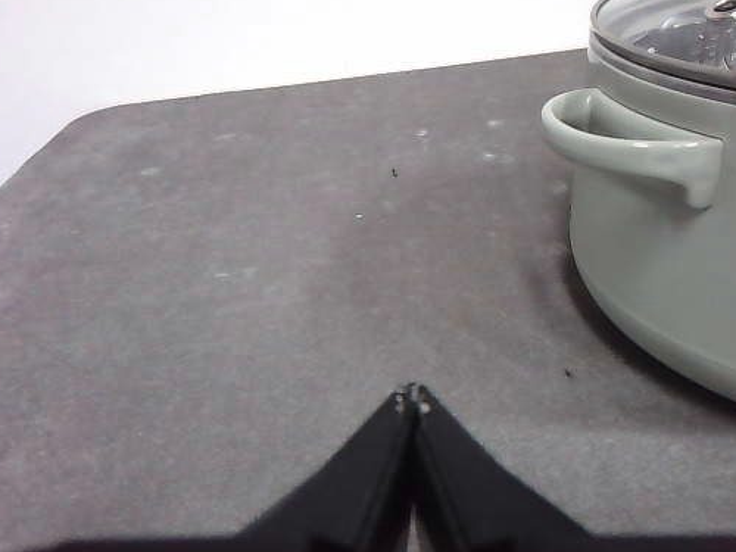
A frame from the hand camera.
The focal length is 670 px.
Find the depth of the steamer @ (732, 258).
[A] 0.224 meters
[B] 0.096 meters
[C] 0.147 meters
A
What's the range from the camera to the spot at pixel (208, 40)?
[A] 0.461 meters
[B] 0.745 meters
B
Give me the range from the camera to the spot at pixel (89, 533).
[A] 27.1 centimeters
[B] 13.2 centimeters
A
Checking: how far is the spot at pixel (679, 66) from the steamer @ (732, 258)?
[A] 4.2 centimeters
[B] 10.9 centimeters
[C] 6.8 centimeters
C
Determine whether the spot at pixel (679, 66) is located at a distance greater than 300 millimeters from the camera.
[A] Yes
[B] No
B
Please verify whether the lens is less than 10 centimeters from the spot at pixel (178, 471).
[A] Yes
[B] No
B
